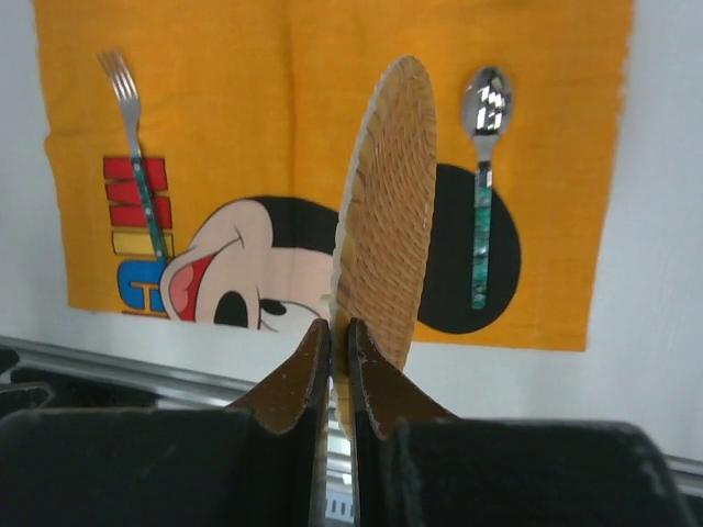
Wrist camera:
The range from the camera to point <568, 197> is 14.9 inches.
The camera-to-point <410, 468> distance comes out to 1.2 inches.
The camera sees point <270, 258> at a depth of 17.5 inches.
